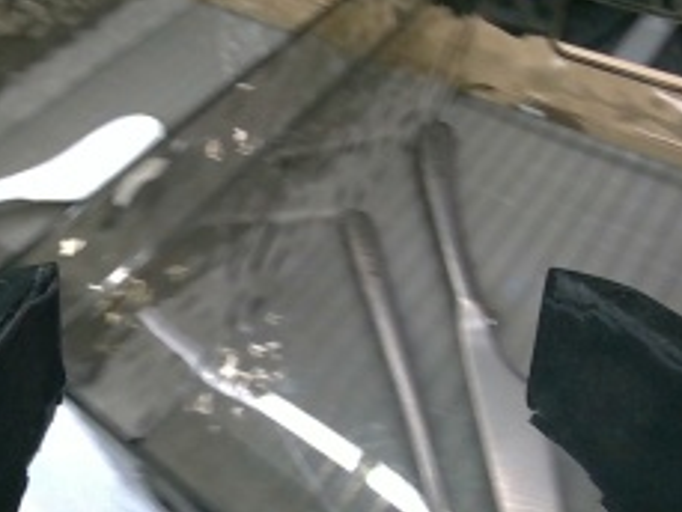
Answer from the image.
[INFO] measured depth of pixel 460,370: 24.2 centimeters.
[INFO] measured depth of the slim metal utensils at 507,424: 23.0 centimeters.
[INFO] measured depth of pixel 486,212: 29.0 centimeters.
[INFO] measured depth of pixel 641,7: 28.2 centimeters.
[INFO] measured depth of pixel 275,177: 22.0 centimeters.
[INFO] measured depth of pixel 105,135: 28.9 centimeters.
